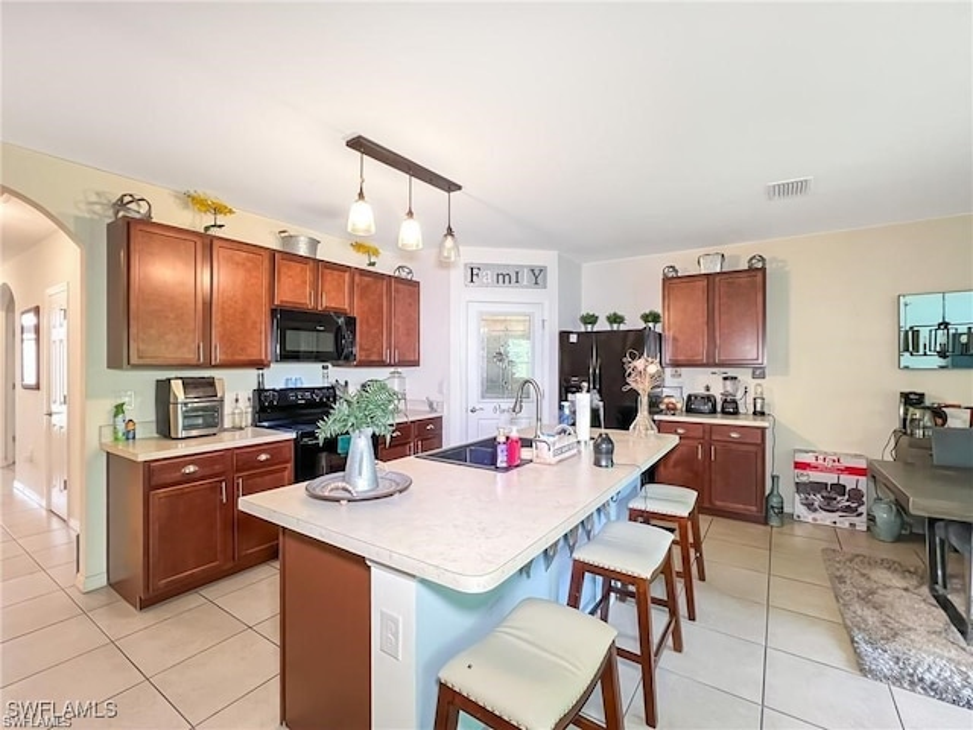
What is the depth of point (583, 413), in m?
2.613
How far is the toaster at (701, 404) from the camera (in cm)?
460.2
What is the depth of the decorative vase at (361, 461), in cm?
167.3
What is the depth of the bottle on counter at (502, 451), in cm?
214.6
